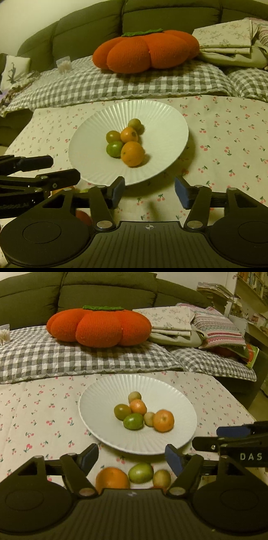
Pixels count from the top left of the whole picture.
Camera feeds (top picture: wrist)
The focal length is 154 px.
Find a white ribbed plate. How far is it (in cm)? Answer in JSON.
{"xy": [84, 144], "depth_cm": 26.7}
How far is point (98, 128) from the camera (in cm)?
30.3
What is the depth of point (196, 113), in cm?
34.0
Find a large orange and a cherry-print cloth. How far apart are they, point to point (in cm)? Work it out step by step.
Large orange: at (132, 153), depth ≈ 21.5 cm
Cherry-print cloth: at (242, 148), depth ≈ 24.5 cm
Gap across the image ≈ 19.4 cm
Depth gap = 24.5 - 21.5 = 3.0 cm
Total distance = √(gap across the image² + depth gap²) = √(19.4² + 3.0²) = 19.6 cm
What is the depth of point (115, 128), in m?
0.310
